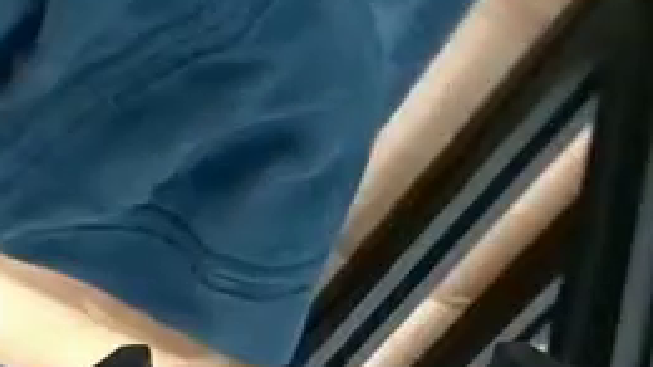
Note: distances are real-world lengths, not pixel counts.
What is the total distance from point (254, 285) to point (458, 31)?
0.094 m

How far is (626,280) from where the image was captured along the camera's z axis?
0.657 feet

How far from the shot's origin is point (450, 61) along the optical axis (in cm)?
25.0

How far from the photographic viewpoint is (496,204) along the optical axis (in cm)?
26.2

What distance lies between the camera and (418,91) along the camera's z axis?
25.3cm

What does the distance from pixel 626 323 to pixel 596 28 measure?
0.089 m

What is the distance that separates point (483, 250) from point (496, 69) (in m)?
0.062

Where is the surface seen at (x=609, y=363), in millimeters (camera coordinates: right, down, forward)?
(67, 43, 198)

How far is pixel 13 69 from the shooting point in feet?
0.662

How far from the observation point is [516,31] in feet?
0.817

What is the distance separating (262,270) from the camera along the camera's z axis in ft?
0.761

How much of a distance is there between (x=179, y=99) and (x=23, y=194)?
5.4cm

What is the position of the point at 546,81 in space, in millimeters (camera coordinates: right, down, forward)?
(65, -30, 251)

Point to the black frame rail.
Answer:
[571,179]

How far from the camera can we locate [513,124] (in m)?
0.255
